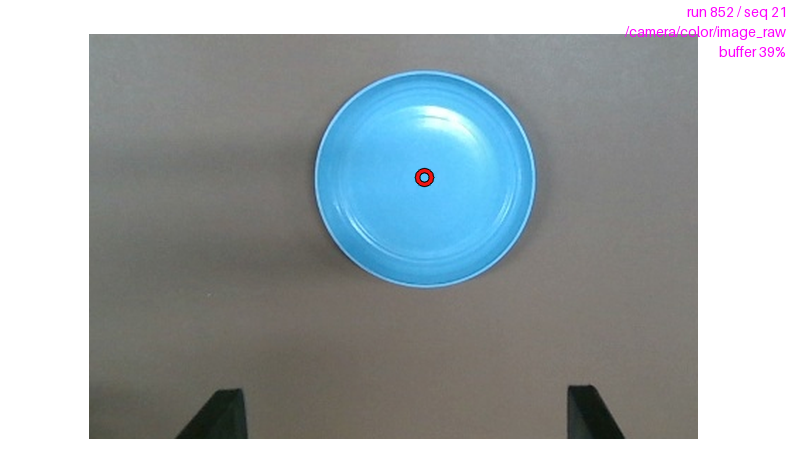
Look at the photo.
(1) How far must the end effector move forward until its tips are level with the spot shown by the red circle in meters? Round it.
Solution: 0.35 m
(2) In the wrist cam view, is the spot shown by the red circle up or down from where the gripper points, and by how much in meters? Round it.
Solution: up: 0.04 m
